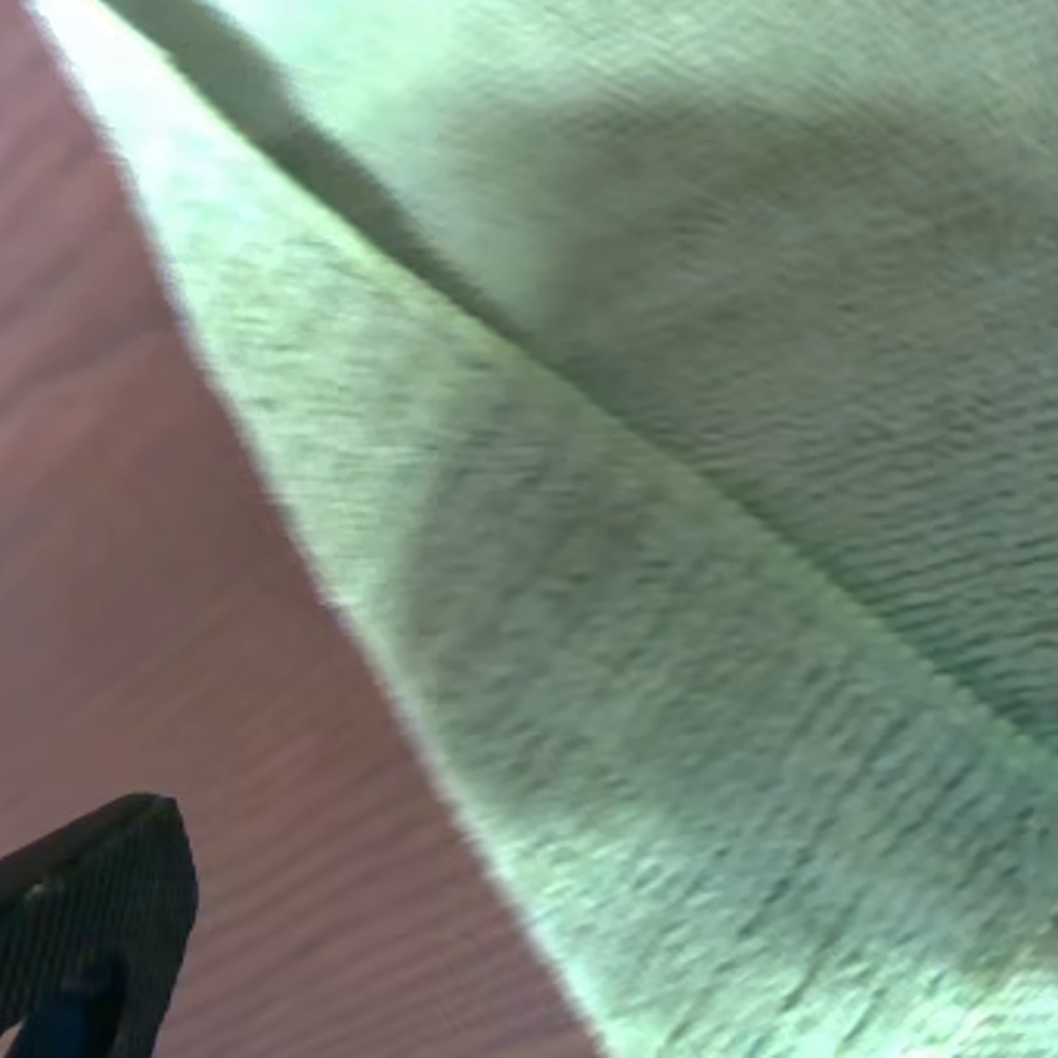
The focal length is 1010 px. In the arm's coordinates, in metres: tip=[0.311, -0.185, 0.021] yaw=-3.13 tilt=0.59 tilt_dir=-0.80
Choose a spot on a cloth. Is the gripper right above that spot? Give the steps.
Cloth: at (916, 342)
Spot straight below the gripper: (748, 765)
Offset right in the picture ~ 0.020 m
Offset up in the picture ~ 0.051 m
Picture right, in the arm's axes = (cos(yaw), sin(yaw)) = (cos(-3.13), sin(-3.13)) = (-1.000, -0.012)
Picture up, in the arm's axes = (-sin(yaw), cos(yaw)) = (0.012, -1.000)
Move = offset right * picture right + offset up * picture up = 0.020 * (-1.000, -0.012) + 0.051 * (0.012, -1.000) = (-0.019, -0.051) m
New position = tip + move = (0.311, -0.185) + (-0.019, -0.051) = (0.292, -0.236) m
Distance to move = sqrt((-0.019)**2 + (-0.051)**2) = 0.054 m
Lined up (within 0.02 m)? 0.054 >= 0.02, so no
